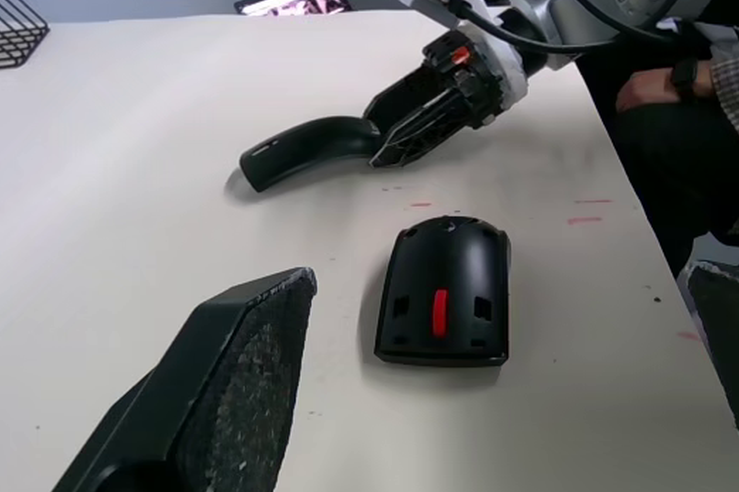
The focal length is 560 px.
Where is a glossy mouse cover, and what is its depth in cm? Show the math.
Pixel: (443, 308)
Edge pixels: (384, 289), (507, 292)
Apparent span = sqrt((507 - 384)**2 + (292 - 289)**2) = 123 px
Real span ~ 5.7 cm
Distance from the camera = focal length * real span / apparent span = 560 * 5.7 / 123 = 26.0 cm
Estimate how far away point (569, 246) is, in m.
0.311
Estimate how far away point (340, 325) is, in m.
0.270
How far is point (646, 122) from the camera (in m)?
0.862
